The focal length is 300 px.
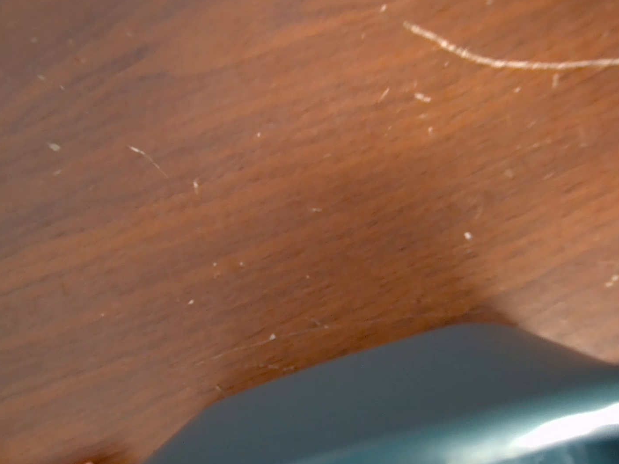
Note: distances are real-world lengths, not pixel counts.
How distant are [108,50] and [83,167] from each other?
0.03 meters

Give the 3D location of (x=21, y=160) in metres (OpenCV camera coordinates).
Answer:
(-0.092, -0.021, 0.107)

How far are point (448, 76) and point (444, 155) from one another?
0.02 m

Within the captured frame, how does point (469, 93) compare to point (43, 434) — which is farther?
point (43, 434)

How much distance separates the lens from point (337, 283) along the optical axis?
0.307 feet

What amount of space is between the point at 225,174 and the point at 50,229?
0.06 m

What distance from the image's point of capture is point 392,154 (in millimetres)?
91

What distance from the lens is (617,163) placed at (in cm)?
8.2

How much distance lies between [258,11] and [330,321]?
9.1 cm

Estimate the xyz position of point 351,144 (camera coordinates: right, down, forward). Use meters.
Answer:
(0.014, -0.025, 0.093)

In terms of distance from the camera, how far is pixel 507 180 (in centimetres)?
8.6

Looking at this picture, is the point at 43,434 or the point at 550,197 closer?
the point at 550,197

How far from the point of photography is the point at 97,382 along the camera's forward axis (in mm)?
106

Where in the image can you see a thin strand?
(554,65)

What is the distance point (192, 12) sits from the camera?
9.8cm

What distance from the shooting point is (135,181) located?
0.10 meters

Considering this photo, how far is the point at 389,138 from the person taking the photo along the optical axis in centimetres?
9.1
